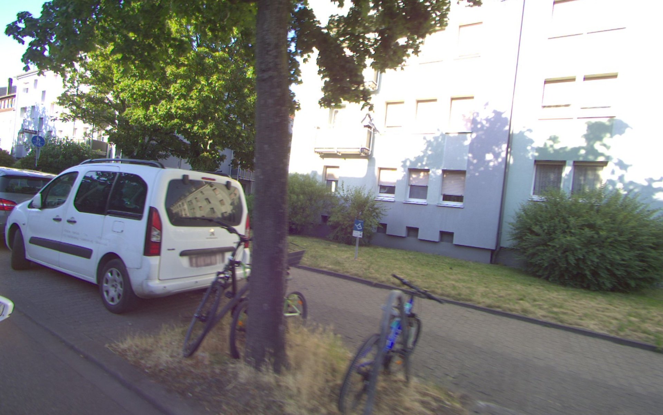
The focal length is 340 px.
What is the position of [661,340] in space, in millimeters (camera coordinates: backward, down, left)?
(-5028, 1753, -4848)

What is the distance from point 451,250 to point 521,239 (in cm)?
309

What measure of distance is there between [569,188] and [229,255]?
11.4 meters

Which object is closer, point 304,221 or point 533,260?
point 533,260

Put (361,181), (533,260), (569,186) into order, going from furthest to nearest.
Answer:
1. (361,181)
2. (569,186)
3. (533,260)

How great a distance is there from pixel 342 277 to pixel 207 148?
1438 cm

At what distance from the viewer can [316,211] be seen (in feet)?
43.8

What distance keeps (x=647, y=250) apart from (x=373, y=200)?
7856mm

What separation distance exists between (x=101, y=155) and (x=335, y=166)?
21074 millimetres

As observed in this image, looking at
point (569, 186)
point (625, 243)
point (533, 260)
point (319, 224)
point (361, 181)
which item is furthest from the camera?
point (319, 224)

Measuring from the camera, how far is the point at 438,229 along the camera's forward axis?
1319cm

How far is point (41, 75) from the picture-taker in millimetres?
4529

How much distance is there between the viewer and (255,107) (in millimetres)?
2978

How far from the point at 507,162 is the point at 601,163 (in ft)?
9.05

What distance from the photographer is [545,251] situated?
30.5 ft

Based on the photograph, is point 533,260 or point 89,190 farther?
point 533,260

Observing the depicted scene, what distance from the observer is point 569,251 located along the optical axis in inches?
337

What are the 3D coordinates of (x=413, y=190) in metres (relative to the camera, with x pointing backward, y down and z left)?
(-14.28, -1.05, -3.38)

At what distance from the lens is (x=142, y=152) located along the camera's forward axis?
2267 centimetres

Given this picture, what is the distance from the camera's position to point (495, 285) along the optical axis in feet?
25.6

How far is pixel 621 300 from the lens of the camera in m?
7.57

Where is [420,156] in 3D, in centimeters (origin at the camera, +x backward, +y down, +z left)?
(-1372, -234, -350)
